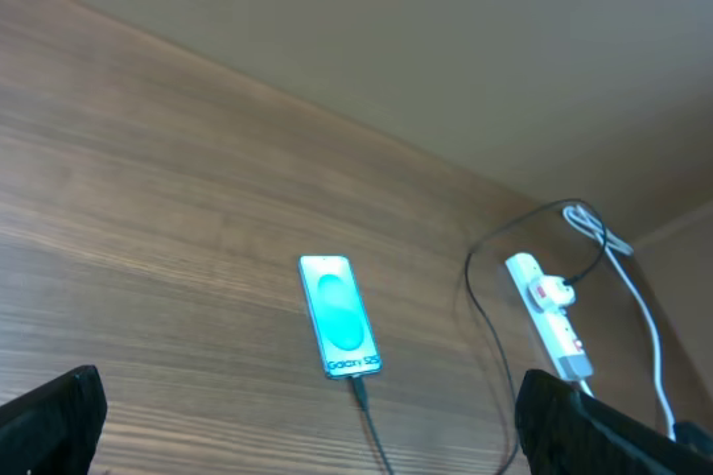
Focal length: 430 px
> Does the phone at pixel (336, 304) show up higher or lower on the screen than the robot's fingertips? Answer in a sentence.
In the picture, the phone at pixel (336, 304) appears higher than the robot's fingertips.
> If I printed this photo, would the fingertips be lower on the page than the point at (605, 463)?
No.
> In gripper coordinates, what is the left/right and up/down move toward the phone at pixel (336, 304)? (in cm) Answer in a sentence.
The gripper should go 2 cm to the right and 21 cm down.
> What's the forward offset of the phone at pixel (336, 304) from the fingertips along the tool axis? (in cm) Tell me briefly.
Still 34 cm.
